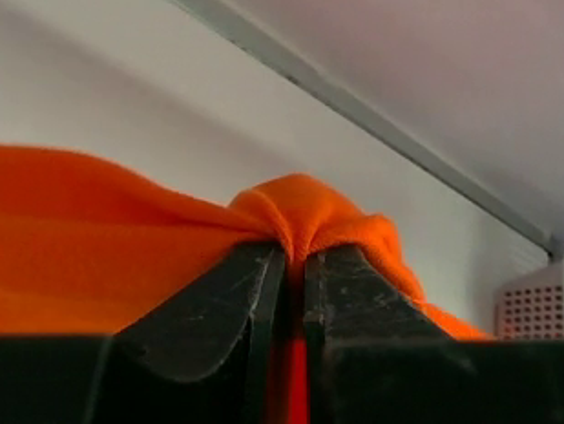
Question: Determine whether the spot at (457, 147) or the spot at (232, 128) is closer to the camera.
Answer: the spot at (232, 128)

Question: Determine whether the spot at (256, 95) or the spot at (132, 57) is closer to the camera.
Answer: the spot at (132, 57)

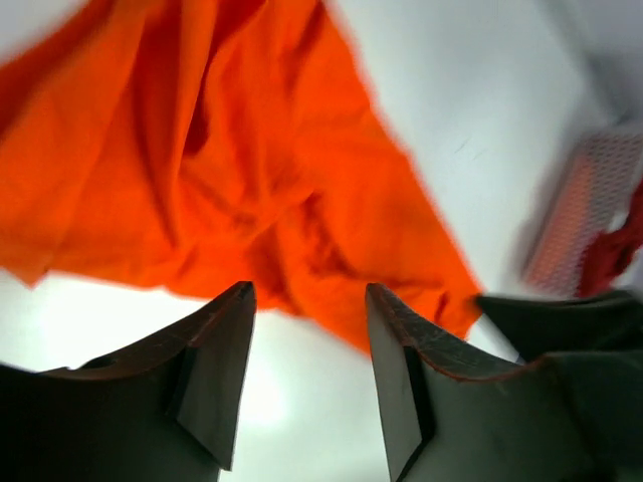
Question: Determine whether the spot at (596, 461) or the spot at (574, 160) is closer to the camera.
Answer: the spot at (596, 461)

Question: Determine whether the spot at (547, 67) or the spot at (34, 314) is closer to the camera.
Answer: the spot at (34, 314)

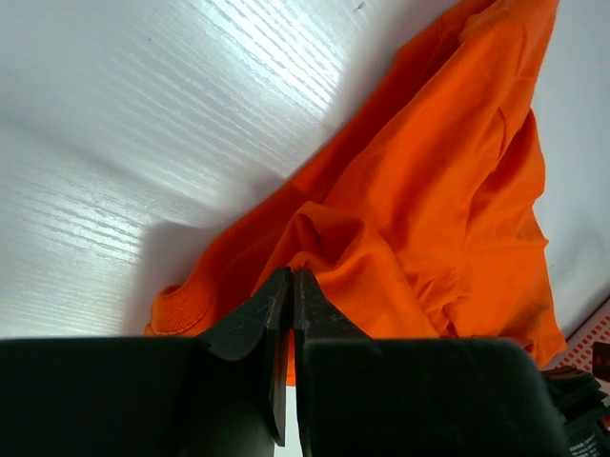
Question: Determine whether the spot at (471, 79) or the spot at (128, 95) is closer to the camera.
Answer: the spot at (128, 95)

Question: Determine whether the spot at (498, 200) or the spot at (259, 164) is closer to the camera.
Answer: the spot at (259, 164)

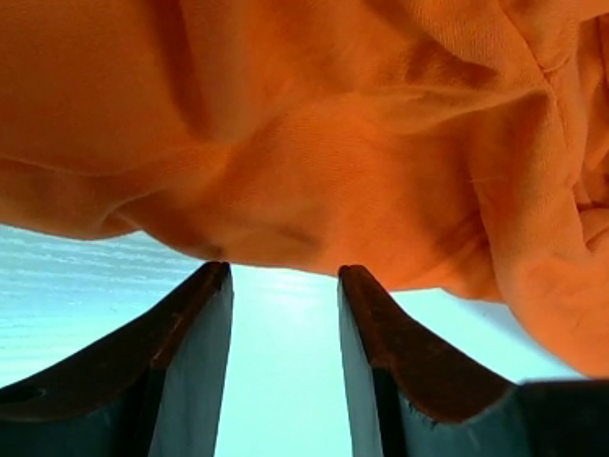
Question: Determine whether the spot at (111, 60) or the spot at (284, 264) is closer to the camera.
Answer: the spot at (111, 60)

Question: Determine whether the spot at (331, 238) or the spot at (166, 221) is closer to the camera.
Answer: the spot at (166, 221)

